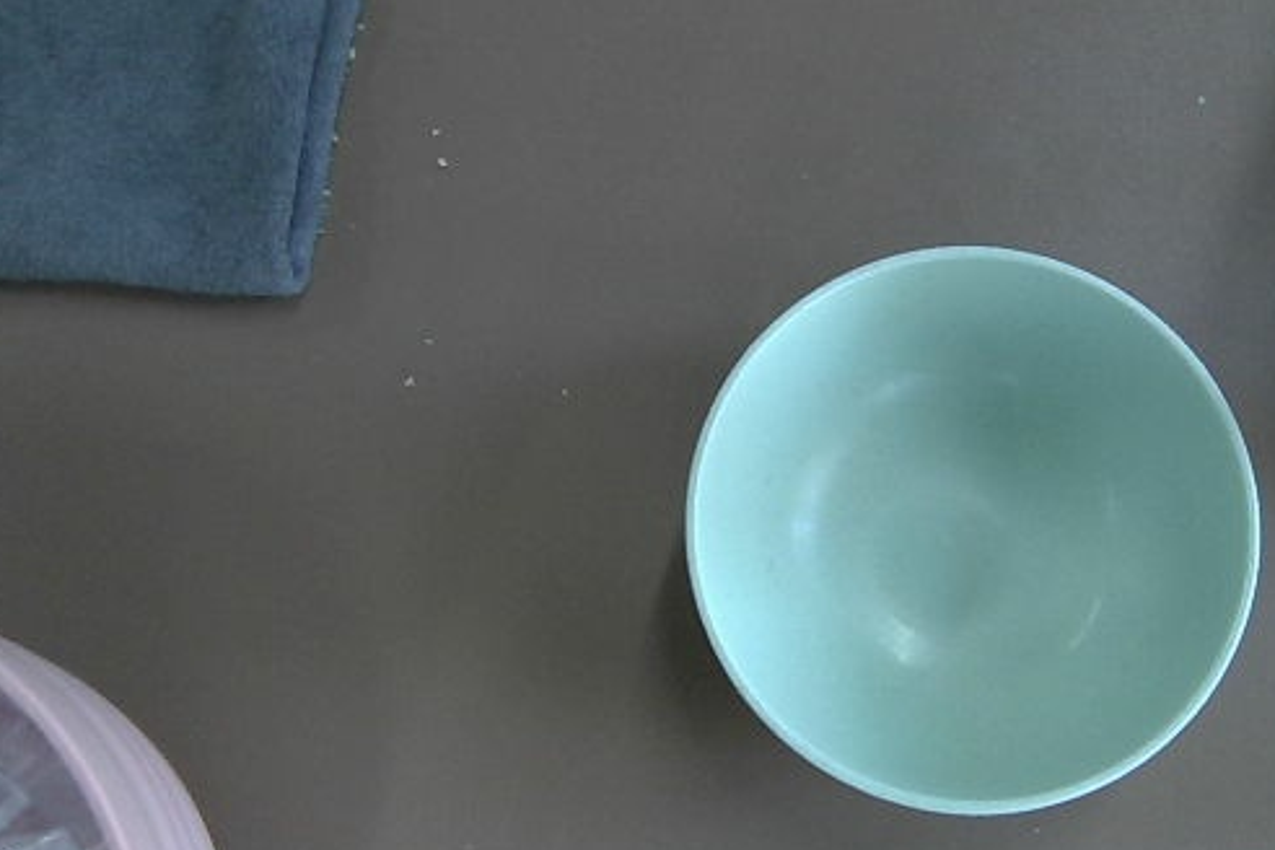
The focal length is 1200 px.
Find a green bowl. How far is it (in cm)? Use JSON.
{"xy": [975, 514], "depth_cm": 33.1}
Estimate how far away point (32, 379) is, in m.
0.358
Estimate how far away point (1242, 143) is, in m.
0.353
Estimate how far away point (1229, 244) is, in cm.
34.8
